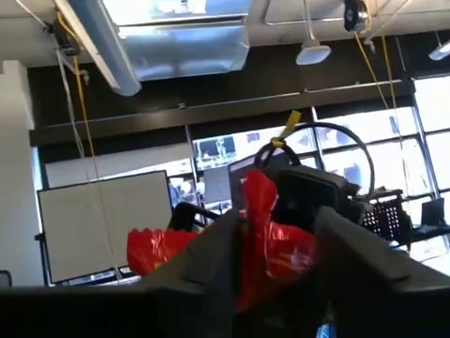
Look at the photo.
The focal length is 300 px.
Check the distance from my fingertips to the packet at x=265, y=246.
0.4 inches.
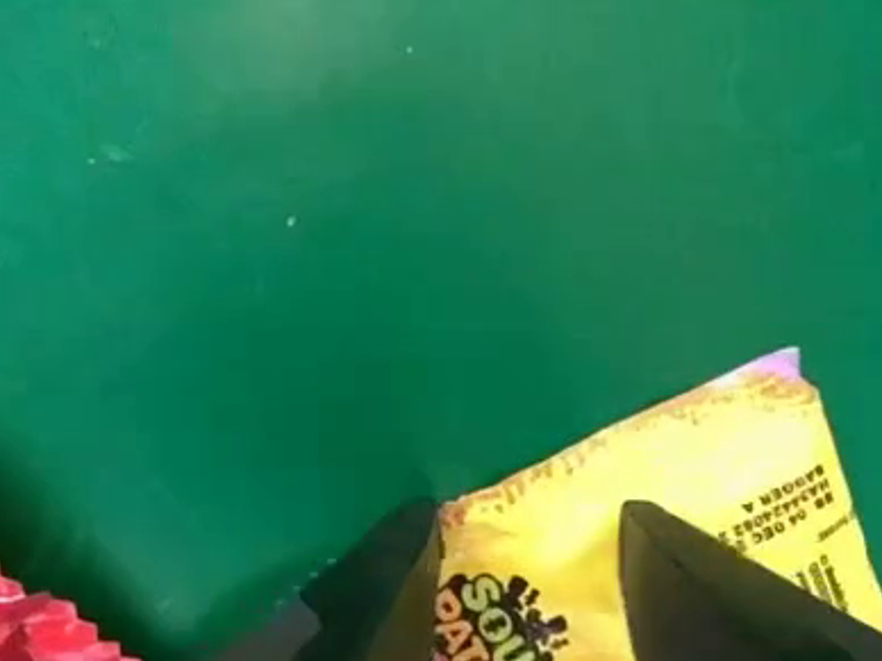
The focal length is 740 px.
Check the distance from my fingertips to the yellow Sour Patch packet at x=592, y=562.
0.4 inches.
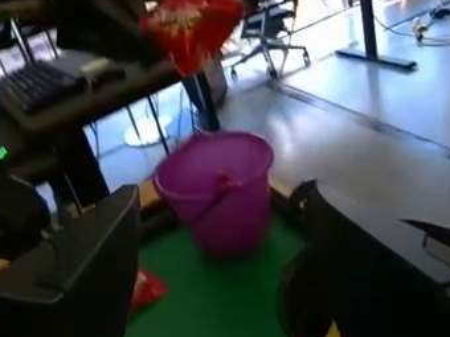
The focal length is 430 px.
Check the distance from my fingertips to the purple bucket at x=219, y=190.
15.9 inches.
